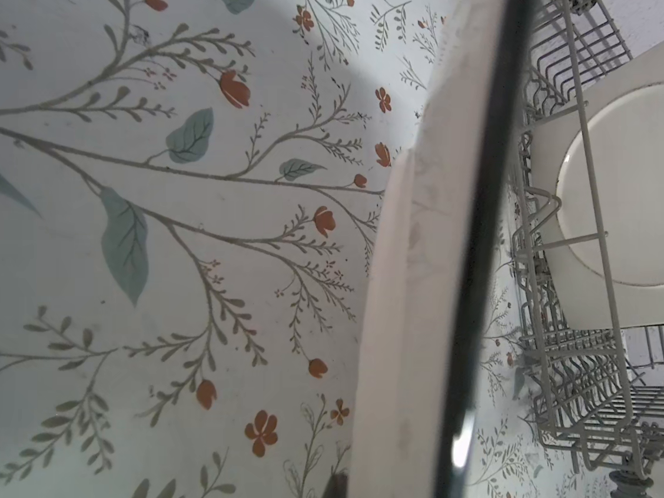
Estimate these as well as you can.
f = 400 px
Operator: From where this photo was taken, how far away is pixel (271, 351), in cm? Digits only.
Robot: 18.7
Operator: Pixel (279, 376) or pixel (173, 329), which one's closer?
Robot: pixel (173, 329)
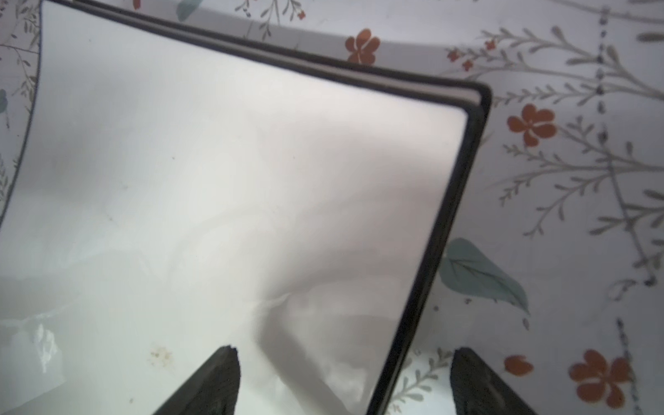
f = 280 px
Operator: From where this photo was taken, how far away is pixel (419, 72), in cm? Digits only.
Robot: 11.1
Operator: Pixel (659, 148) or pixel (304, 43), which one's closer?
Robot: pixel (659, 148)
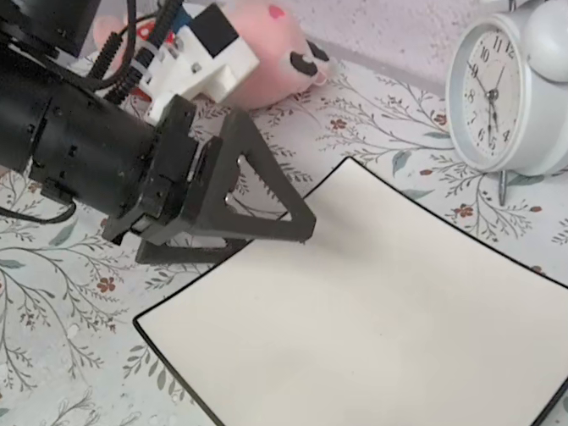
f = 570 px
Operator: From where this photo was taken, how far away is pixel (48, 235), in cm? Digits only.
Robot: 45.2
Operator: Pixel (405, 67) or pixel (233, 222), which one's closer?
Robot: pixel (233, 222)
